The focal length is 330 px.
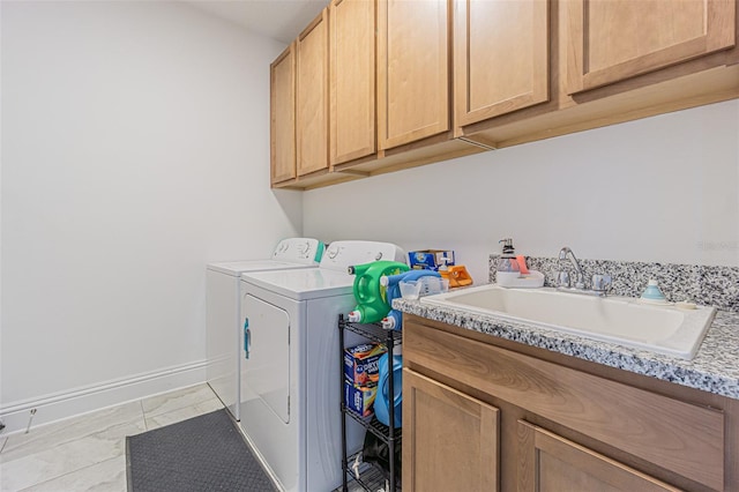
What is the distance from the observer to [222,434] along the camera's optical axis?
6.02 ft

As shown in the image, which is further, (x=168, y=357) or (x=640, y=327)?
(x=168, y=357)

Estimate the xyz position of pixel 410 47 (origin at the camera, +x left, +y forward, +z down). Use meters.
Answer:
(-0.18, 1.46, -0.88)

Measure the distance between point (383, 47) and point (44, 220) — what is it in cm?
215

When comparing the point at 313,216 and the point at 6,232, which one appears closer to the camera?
the point at 6,232

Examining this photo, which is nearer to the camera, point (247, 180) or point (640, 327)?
point (640, 327)

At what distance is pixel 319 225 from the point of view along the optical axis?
2795mm

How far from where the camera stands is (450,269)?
5.03ft

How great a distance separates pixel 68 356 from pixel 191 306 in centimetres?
71

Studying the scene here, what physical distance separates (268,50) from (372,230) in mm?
1815

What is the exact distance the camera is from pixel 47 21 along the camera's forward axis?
1897 mm

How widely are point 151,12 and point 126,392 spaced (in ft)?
8.37

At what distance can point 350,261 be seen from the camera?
1975mm

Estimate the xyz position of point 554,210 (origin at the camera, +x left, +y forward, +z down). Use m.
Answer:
(-0.76, 1.35, -0.14)

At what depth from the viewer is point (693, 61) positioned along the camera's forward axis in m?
0.81

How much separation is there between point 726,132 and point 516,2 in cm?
75

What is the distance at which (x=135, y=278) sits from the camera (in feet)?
7.29

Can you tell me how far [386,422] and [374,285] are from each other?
545mm

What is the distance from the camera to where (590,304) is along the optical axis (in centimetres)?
112

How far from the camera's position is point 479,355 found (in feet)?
2.87

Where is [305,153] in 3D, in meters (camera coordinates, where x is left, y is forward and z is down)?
(0.44, 2.26, -0.64)

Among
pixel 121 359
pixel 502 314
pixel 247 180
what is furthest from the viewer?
pixel 247 180

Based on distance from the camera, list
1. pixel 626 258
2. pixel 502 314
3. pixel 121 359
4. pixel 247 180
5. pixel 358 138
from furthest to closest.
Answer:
pixel 247 180, pixel 121 359, pixel 358 138, pixel 626 258, pixel 502 314
